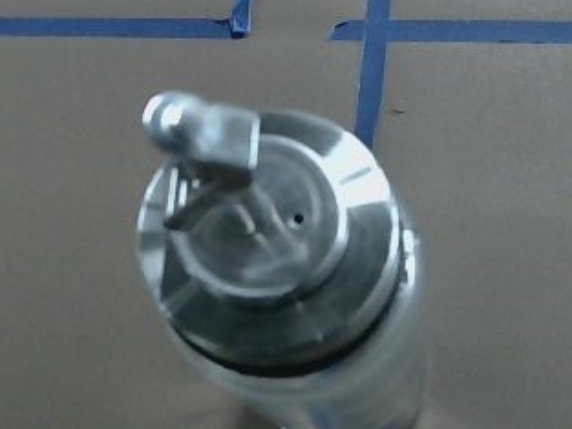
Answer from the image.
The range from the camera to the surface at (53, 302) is 13 in.
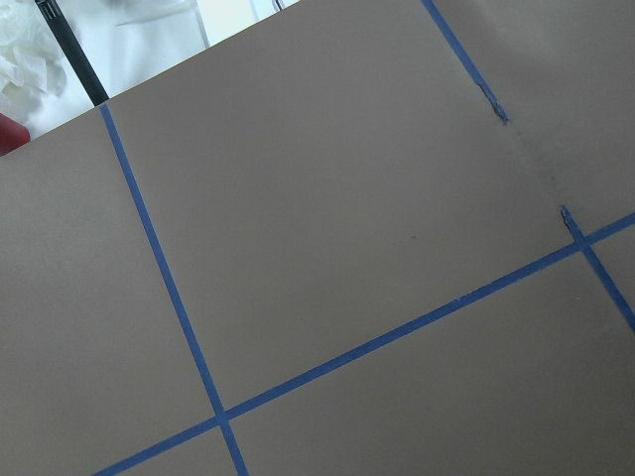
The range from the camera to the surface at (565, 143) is 19 in.
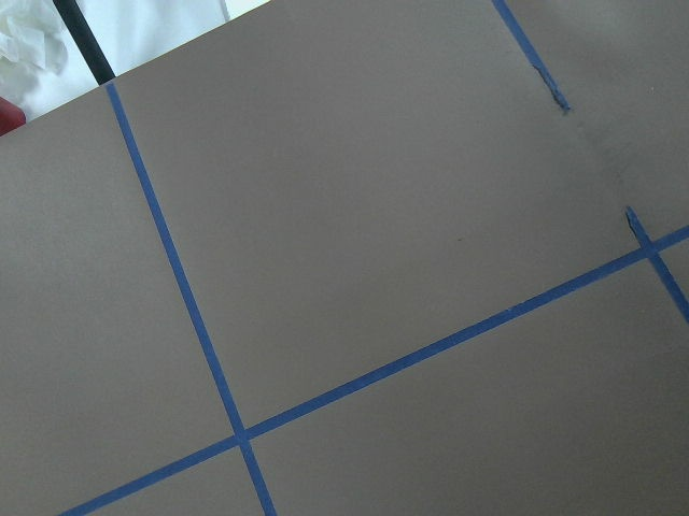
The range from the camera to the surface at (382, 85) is 20 in.
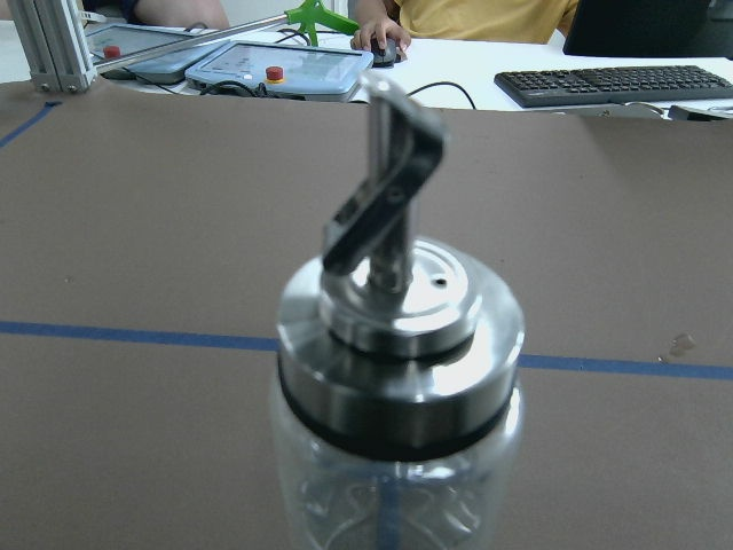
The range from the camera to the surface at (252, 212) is 17 in.
